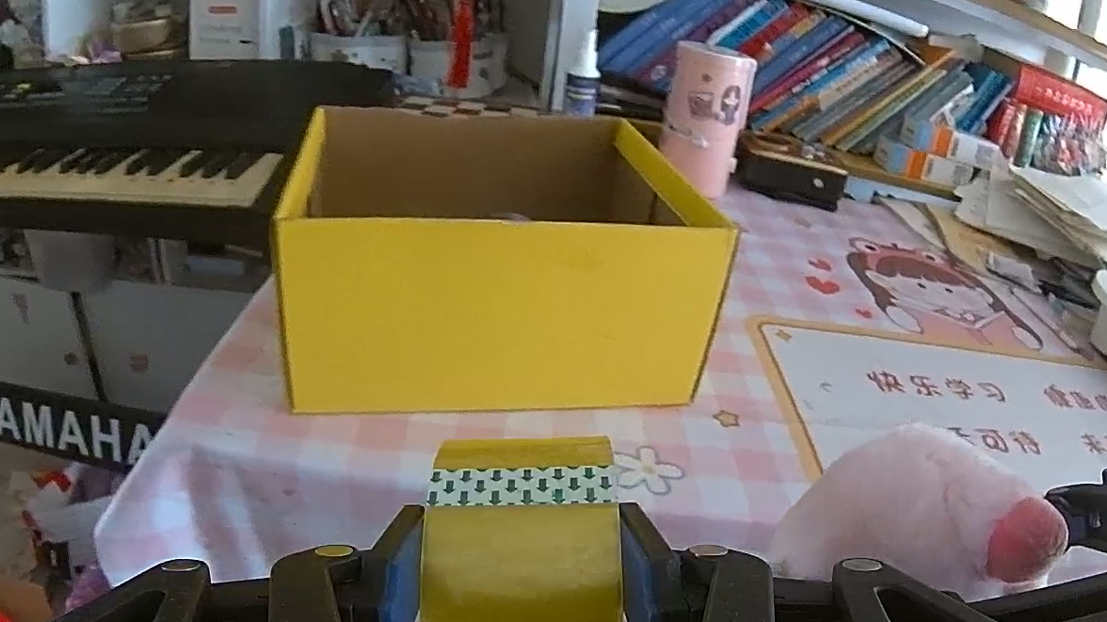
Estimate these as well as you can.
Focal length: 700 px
I'm curious how wide the open yellow corrugated cardboard box is. (Unit: centimeters) Number only.
23.8

